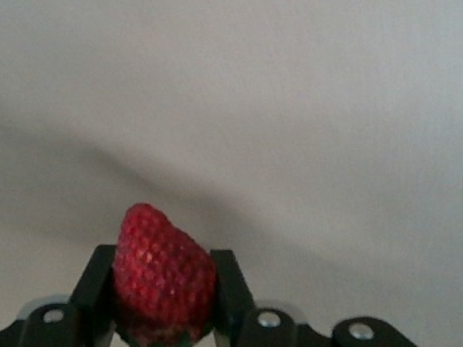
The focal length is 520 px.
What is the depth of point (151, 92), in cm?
17.7
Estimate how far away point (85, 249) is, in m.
0.187
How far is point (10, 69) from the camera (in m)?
0.178
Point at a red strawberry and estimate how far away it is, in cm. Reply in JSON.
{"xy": [164, 276], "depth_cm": 13.1}
